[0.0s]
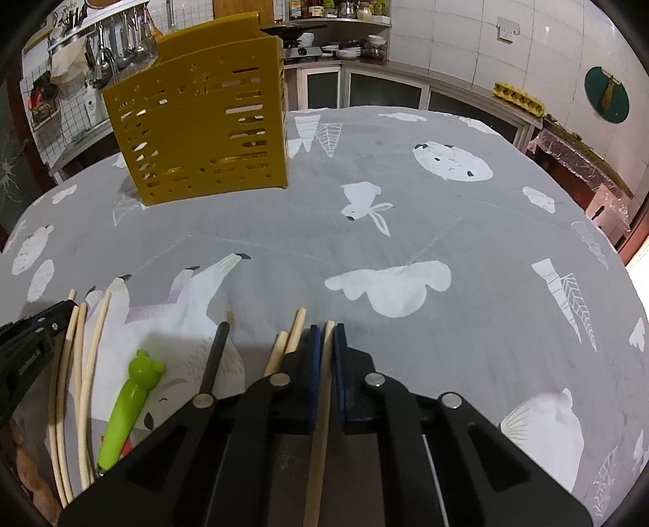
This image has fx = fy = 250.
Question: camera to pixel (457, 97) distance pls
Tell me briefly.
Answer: Roughly 819 mm.

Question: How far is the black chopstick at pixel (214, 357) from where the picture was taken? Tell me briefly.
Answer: 115 mm.

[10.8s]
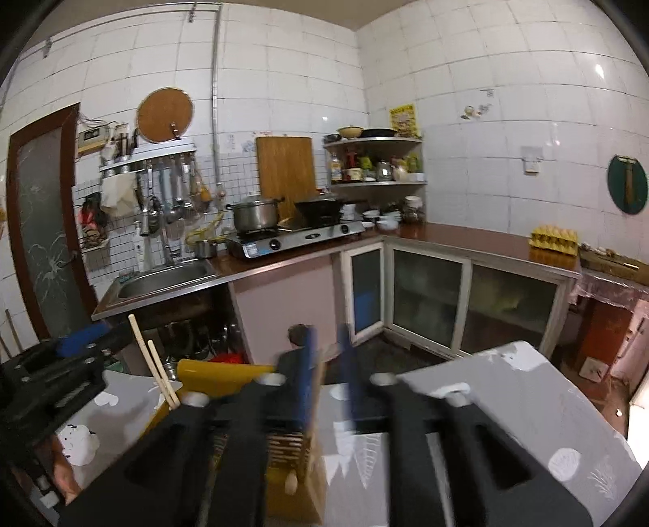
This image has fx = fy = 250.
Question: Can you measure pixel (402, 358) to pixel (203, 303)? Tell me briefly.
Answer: ~1182 mm

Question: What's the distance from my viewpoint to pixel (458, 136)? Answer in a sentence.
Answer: It's 1375 mm away.

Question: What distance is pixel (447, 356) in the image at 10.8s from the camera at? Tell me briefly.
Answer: Maybe 1247 mm.

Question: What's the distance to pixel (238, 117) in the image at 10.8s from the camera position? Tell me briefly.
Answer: Depth: 1327 mm.

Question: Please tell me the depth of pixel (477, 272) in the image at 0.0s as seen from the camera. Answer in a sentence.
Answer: It's about 152 mm away.

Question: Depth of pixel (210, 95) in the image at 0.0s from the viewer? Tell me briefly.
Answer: Around 137 mm.

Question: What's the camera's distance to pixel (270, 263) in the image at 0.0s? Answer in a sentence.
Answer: Pixel (270, 263) in the image at 0.0s sits about 154 mm away.

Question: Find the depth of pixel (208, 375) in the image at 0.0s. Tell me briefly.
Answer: About 108 mm.

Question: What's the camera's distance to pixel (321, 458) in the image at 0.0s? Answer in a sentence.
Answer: I'd estimate 87 mm.

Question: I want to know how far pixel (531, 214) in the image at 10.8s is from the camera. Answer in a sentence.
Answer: I'd say 1123 mm.

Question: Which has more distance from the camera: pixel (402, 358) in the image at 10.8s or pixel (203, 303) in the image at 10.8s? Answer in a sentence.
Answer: Pixel (402, 358) in the image at 10.8s sits farther back.

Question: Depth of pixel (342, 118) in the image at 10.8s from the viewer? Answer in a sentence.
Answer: That's 1794 mm.

